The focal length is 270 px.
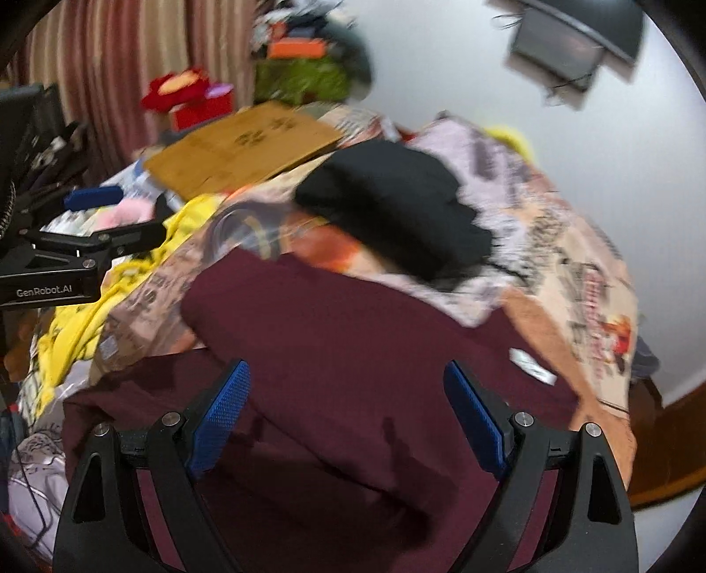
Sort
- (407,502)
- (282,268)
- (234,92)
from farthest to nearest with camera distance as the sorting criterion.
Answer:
(234,92) > (282,268) > (407,502)

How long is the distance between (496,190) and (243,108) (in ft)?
5.040

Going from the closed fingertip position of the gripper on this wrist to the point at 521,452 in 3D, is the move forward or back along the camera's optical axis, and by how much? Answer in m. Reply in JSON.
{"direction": "back", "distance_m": 0.076}

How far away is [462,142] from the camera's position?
503 mm

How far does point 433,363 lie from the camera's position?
23.3 centimetres

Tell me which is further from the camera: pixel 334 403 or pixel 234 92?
pixel 234 92

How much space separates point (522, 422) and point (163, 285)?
36.1 cm

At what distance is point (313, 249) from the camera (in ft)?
1.085

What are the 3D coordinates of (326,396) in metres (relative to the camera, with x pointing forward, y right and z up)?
(0.195, -0.013, -0.080)

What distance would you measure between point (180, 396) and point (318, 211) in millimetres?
281

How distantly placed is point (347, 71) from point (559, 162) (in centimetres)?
127.0

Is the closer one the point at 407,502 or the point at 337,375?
the point at 407,502

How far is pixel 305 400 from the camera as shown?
19.0cm

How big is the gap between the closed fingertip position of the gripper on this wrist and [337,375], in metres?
0.087

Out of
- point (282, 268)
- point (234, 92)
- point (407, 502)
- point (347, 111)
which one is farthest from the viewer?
point (234, 92)

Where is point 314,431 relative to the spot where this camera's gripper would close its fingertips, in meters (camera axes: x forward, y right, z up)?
(0.044, -0.021, -0.062)

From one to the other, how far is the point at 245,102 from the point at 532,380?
1820mm

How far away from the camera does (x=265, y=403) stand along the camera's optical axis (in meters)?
0.184

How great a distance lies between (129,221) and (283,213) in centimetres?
45.4

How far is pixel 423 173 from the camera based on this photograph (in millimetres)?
332

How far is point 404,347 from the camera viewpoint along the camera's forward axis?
23.9cm

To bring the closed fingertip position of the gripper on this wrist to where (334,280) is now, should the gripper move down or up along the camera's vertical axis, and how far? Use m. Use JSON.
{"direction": "up", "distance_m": 0.049}

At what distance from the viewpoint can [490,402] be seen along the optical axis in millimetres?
77

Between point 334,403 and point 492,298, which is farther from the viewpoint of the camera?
point 492,298

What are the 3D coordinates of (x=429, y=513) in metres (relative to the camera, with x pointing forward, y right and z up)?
(0.139, 0.062, -0.158)

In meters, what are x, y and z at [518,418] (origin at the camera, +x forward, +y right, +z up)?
(0.067, 0.055, -0.040)

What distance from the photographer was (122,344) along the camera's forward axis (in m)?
0.246
